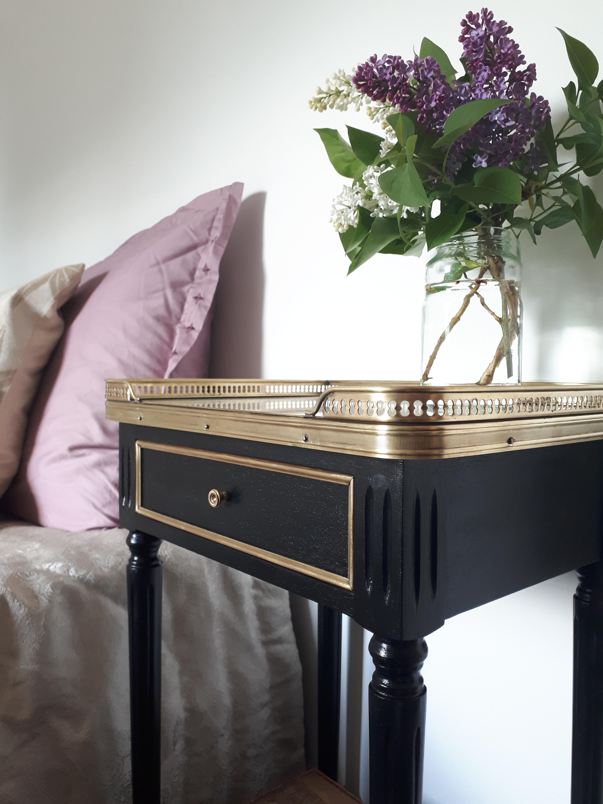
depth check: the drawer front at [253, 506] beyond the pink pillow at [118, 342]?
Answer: no
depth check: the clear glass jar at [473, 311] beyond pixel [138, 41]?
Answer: no
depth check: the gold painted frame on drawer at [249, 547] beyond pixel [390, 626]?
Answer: yes
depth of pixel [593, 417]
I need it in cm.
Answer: 75 centimeters
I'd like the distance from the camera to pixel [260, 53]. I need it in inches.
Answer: 53 inches
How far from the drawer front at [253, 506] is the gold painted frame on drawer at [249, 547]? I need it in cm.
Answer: 4 centimeters
